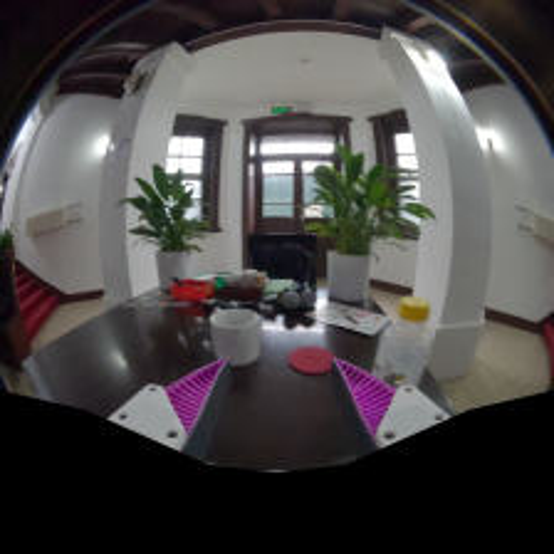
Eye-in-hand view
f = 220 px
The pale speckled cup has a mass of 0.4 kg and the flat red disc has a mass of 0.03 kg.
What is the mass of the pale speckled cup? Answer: The pale speckled cup has a mass of 0.4 kg.
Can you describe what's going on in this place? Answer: A gripper with purple ribbed fingers reaches over a dark, shiny table holding a pale cup, a flat red disc, a clear container and assorted small items. Two potted leafy plants stand toward the back, in front of dark-framed windows and a door. The room has white walls and pillars, with red steps off to the side.
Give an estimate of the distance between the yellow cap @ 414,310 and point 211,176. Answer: 149.8 in
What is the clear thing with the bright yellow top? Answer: A plastic bottle or jar
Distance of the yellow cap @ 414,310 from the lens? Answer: 7.6 in
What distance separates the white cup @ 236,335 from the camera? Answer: 13.8 in
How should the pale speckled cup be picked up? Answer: Grip it gently around its sides and keep it upright in case there is something inside.
